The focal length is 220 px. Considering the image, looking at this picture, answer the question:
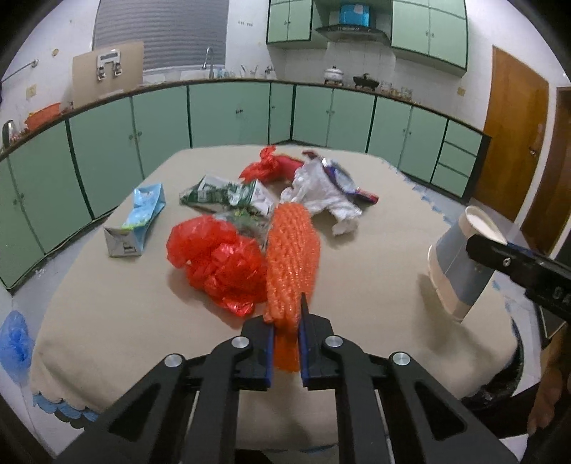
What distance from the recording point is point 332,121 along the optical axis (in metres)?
2.08

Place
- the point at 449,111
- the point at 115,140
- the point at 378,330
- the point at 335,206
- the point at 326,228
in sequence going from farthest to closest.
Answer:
the point at 449,111 → the point at 115,140 → the point at 326,228 → the point at 335,206 → the point at 378,330

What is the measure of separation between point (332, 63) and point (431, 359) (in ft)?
9.93

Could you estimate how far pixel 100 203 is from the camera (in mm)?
1013

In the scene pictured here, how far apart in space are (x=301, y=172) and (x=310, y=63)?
2952 mm

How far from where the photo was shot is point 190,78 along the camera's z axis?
1558 millimetres

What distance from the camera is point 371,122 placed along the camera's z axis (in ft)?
6.06

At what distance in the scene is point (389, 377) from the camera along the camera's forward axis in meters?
0.06

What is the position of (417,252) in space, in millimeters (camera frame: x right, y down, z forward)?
(166, 23, 239)

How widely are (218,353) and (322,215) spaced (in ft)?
0.79

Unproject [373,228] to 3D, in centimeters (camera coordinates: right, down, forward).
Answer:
(11.6, -0.6, 27.2)

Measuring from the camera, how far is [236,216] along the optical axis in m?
0.20

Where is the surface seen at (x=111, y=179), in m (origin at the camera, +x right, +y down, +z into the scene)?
(-1.101, -0.349, 1.038)

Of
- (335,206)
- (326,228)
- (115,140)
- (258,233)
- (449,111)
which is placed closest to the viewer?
(258,233)

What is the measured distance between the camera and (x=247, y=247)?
0.16m

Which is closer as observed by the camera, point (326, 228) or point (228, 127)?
point (326, 228)

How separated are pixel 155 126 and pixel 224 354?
5.132 ft

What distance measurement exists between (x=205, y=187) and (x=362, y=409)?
0.30 metres

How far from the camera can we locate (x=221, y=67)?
1.76 metres

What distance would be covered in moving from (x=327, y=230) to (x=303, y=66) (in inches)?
119.62

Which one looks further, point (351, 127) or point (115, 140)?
point (351, 127)

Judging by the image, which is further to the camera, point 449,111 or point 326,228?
point 449,111

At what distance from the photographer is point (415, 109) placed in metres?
1.52
